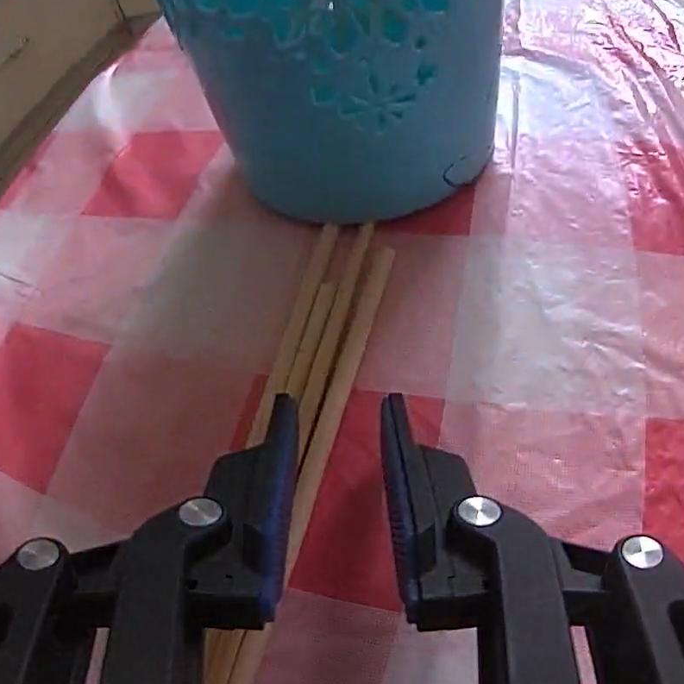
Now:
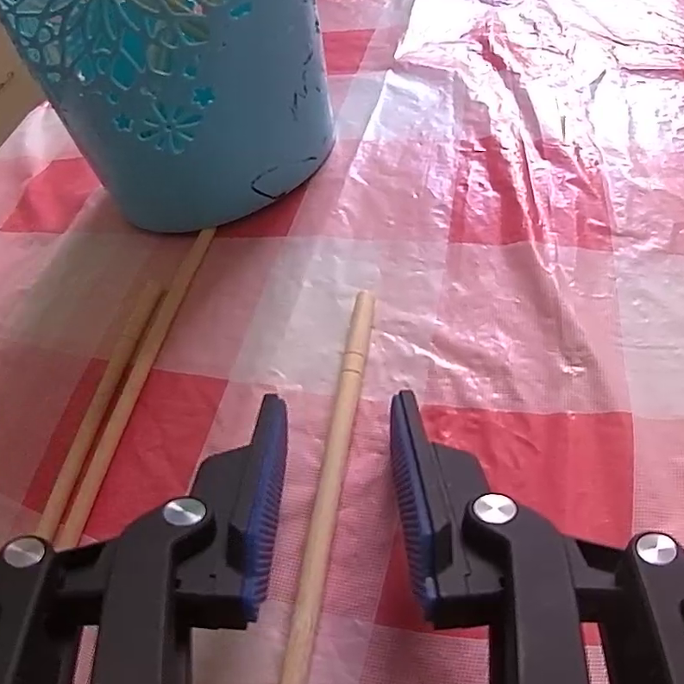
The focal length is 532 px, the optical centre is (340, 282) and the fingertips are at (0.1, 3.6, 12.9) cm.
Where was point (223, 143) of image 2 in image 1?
[422, 127]
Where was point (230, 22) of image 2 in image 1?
out of view
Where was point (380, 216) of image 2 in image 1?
[562, 218]
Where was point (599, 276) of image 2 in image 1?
out of view
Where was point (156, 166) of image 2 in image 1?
[341, 148]
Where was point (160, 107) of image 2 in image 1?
[373, 81]
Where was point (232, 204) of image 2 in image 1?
[412, 196]
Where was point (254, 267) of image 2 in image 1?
[444, 270]
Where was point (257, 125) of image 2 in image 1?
[457, 113]
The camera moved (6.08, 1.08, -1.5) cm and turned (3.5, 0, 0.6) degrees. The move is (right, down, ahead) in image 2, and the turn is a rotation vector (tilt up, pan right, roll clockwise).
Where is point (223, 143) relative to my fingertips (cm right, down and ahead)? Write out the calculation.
Same point in image 1: (422, 127)
Lens distortion: small
With the camera's turn undone = (422, 127) rotated by (-3.5, 0, -0.6) degrees = (419, 161)
Disparity in x = 419 - 223 = 196 px
Pixels from centre = 419 - 340 = 79 px
Depth = (focal length * move right - pixels from centre * move ahead) / disparity = (532 * 6.08 - 79 * (-1.5)) / 196 = (3234.56 - (-118.5)) / 196 = 3353.06 / 196 = 17.1 cm
Right of the camera ~ -3.9 cm
Down from the camera ~ -4.7 cm
Offset = (right, down, depth) - fingertips = (-3.9, -4.7, 17.1) - (0.1, 3.6, 12.9) = (-4.0, -8.3, 4.2) cm
Between the fingers? no
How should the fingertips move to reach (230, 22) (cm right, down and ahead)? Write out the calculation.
Same point in image 1: out of view, so can't triangulate
Estimated depth ~ 14.0 cm
Right of the camera ~ -3.2 cm
Down from the camera ~ -7.6 cm
Offset = (right, down, depth) - fingertips = (-3.2, -7.6, 14.0) - (0.1, 3.6, 12.9) = (-3.3, -11.2, 1.1) cm
Between the fingers? no
